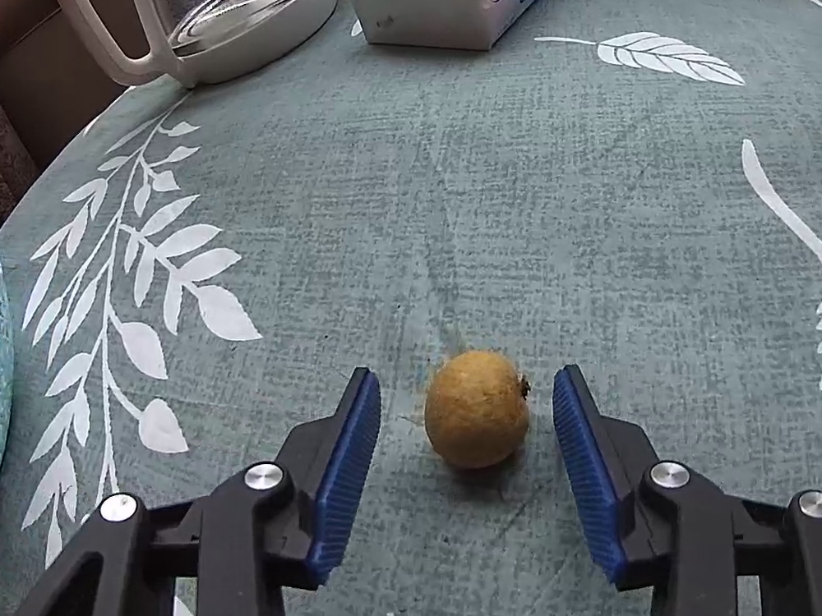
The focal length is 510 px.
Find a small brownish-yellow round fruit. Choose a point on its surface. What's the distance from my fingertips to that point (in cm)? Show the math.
Where the fingertips would meet: pixel (470, 390), depth ~ 12.9 cm
Small brownish-yellow round fruit: pixel (474, 420), depth ~ 11.1 cm
Forward = object depth - fingertip depth = 11.1 - 12.9 = -1.8 cm
Right of the fingertips ~ 0.1 cm
Down from the fingertips ~ 0.2 cm
Total distance = sqrt(forward**2 + right**2 + down**2) = sqrt((-1.8)**2 + 0.1**2 + 0.2**2) = 1.8 cm
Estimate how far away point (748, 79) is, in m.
0.195
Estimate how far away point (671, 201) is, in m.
0.162
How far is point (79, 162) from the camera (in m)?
0.297
